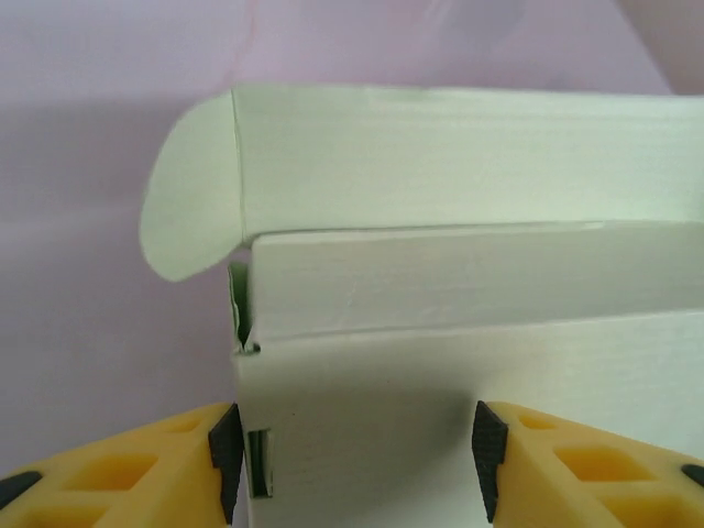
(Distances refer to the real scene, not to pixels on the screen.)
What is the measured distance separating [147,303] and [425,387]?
0.119 meters

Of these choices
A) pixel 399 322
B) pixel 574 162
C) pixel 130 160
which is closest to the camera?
pixel 399 322

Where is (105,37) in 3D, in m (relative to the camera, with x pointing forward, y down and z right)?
(0.195, -0.102, -0.113)

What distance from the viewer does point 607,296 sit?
100 mm

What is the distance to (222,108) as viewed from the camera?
89 millimetres

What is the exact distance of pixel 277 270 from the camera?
9.3cm

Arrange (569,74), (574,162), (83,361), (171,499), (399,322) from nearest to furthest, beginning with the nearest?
1. (171,499)
2. (399,322)
3. (574,162)
4. (83,361)
5. (569,74)

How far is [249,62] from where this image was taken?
227mm

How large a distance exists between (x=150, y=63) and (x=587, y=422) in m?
0.223

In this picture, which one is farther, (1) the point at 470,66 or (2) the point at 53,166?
(1) the point at 470,66

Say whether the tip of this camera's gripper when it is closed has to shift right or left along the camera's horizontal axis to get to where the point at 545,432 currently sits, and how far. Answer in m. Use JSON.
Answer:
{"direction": "right", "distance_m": 0.032}

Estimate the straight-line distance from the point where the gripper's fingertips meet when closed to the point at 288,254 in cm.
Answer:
4.0

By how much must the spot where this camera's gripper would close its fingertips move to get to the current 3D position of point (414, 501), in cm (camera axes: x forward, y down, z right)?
(0.8, 2.1, 1.3)

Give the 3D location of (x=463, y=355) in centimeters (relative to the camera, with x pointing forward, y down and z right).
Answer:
(8.9, 1.9, 2.3)

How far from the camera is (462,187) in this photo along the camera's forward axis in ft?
0.357

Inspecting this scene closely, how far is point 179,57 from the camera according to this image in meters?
0.208

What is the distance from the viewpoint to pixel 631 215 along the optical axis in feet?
0.411

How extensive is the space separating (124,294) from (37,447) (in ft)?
0.180

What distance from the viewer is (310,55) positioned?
0.249m

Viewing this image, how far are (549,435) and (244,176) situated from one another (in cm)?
7.9

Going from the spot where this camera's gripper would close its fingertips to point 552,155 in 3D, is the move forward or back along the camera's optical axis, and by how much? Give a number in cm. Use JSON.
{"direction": "forward", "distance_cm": 1.8}

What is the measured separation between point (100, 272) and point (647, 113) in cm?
18.3

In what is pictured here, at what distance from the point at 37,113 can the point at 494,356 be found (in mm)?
190

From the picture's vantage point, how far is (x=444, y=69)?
0.998 ft

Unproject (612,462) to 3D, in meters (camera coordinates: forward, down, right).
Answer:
(0.069, 0.032, 0.042)

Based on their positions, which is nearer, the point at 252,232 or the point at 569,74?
the point at 252,232

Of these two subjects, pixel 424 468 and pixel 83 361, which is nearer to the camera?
pixel 424 468
